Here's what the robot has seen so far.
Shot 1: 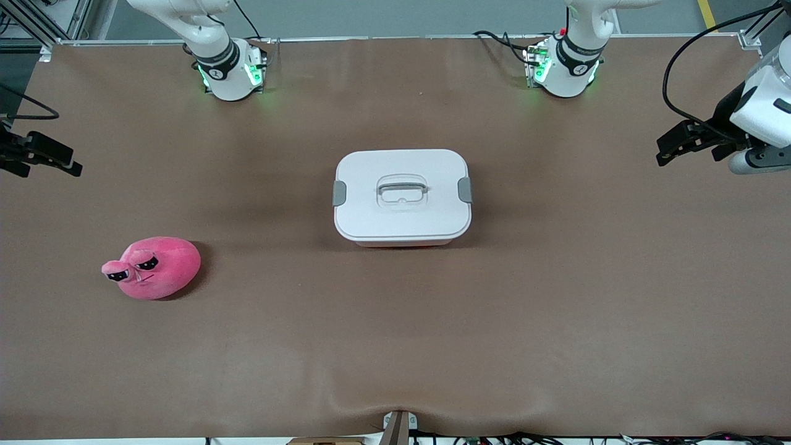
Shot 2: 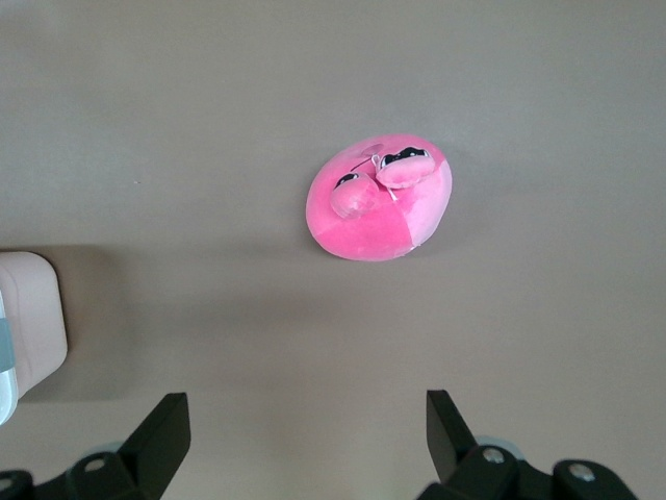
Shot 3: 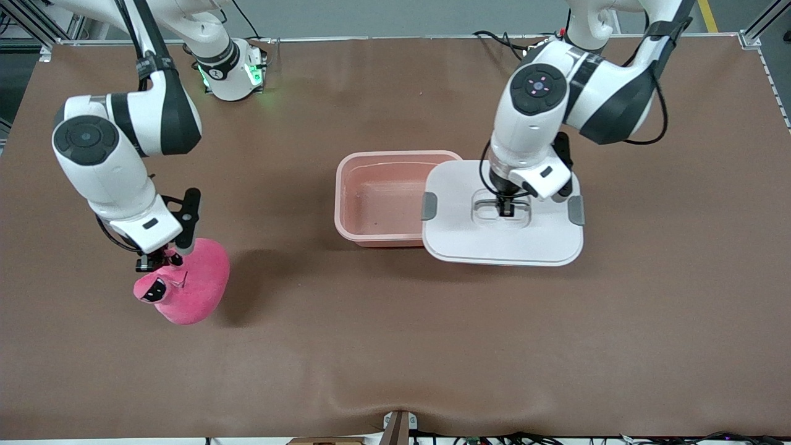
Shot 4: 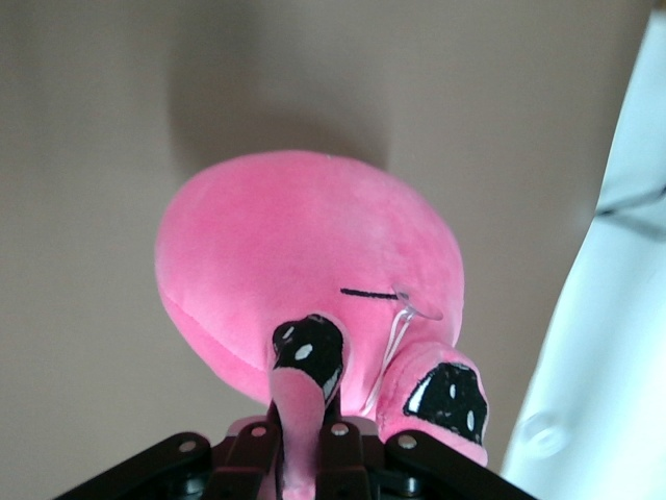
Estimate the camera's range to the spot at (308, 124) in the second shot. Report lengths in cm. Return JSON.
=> {"result_cm": 56.6}
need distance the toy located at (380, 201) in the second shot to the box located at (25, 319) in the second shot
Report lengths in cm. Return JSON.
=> {"result_cm": 49.6}
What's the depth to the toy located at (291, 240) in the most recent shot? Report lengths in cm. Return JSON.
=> {"result_cm": 28.2}
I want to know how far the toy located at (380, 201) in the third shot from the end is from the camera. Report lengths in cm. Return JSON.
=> {"result_cm": 42.3}
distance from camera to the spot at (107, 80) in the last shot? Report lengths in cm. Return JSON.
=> {"result_cm": 34.0}
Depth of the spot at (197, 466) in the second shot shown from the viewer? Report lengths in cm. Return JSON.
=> {"result_cm": 66.3}
